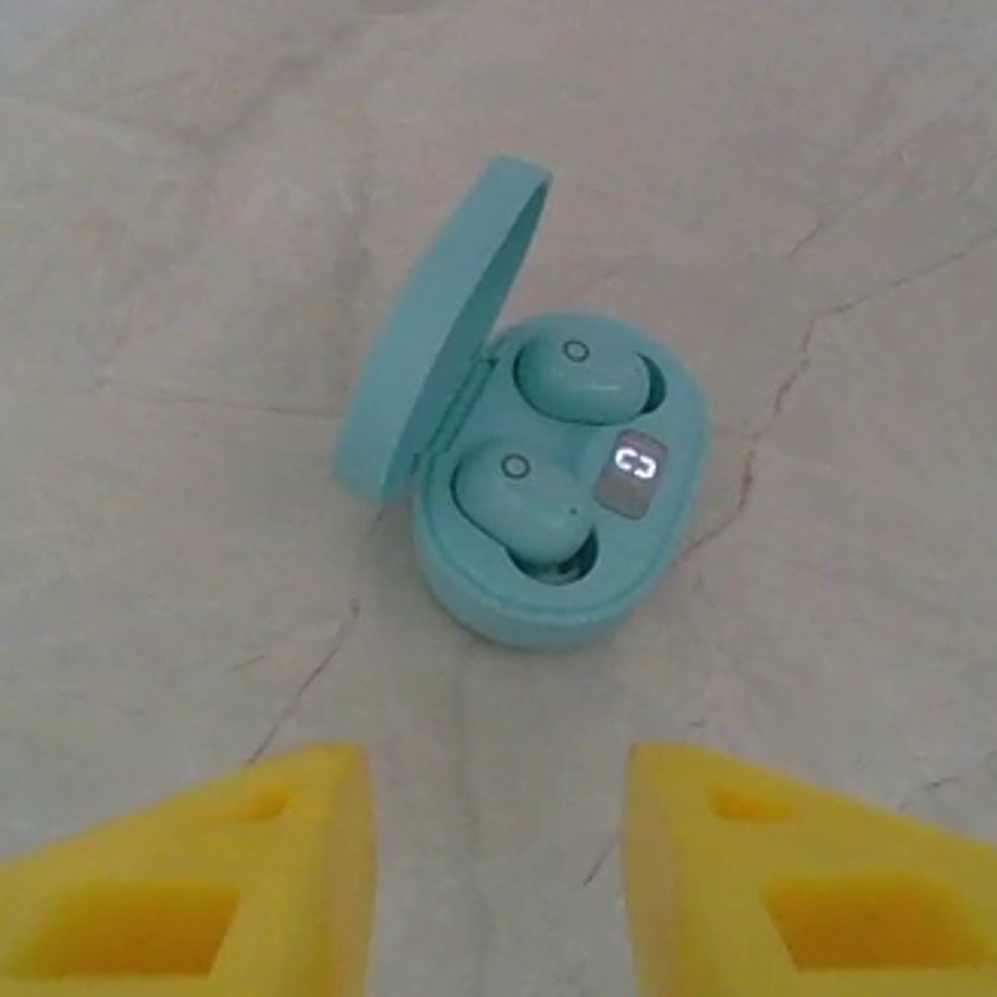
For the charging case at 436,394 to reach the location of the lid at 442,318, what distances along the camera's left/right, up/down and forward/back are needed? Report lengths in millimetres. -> Right by 1 mm, up by 10 mm, back by 10 mm
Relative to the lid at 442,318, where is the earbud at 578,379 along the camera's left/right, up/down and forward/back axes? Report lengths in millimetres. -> Right by 20 mm, down by 8 mm, forward by 29 mm
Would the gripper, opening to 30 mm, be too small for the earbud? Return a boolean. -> False
